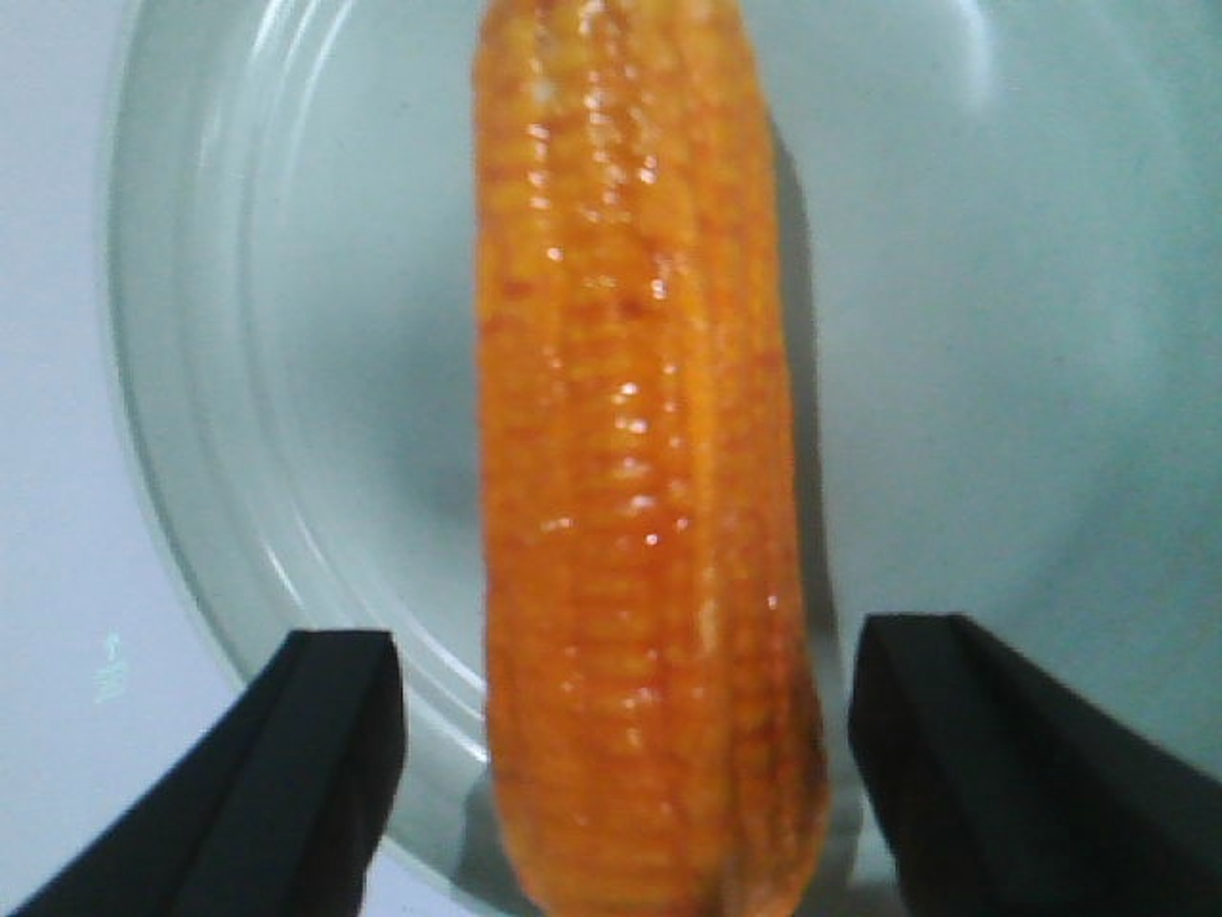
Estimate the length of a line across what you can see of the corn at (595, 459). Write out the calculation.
Actual size ~ 4.1 cm
Endpoints: (484, 462), (792, 454)
Size in the image = sqrt((792 - 484)**2 + (462 - 454)**2) = 308 px
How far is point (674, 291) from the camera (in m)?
0.11
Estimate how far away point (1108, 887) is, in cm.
7.4
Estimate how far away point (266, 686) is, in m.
0.11
